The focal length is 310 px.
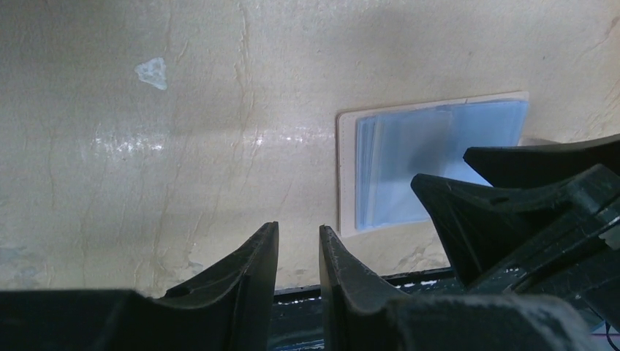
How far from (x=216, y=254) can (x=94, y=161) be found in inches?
4.13

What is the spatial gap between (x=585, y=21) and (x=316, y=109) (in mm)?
216

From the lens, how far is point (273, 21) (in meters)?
0.180

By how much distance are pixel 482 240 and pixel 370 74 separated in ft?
0.407

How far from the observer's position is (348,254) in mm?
103

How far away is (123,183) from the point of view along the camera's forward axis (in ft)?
0.653

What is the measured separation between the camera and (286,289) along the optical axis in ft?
0.914

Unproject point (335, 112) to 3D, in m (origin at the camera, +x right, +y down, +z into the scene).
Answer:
(0.014, -0.045, 0.215)

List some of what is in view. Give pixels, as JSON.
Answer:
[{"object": "holder", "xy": [409, 168]}]

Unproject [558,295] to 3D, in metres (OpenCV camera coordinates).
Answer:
(0.113, 0.054, 0.144)

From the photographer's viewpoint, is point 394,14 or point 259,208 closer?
point 394,14

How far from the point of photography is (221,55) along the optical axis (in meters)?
0.181

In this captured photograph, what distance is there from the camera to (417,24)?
0.202 metres

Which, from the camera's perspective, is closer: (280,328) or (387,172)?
(387,172)

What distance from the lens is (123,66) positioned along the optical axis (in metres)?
0.170

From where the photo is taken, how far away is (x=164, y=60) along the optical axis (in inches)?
6.87

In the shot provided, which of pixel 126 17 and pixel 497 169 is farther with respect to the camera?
pixel 497 169

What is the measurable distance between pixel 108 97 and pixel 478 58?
24.3 centimetres
